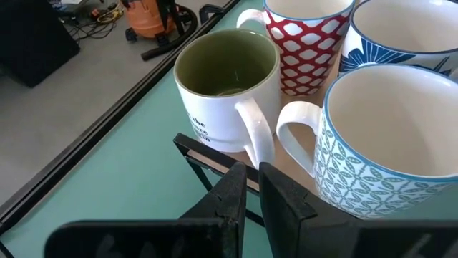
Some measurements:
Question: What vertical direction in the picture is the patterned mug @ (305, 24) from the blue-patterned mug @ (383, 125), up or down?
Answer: Up

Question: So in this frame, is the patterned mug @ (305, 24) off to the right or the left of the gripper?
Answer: Right

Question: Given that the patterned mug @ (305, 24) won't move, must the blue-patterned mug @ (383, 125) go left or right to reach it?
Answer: Left

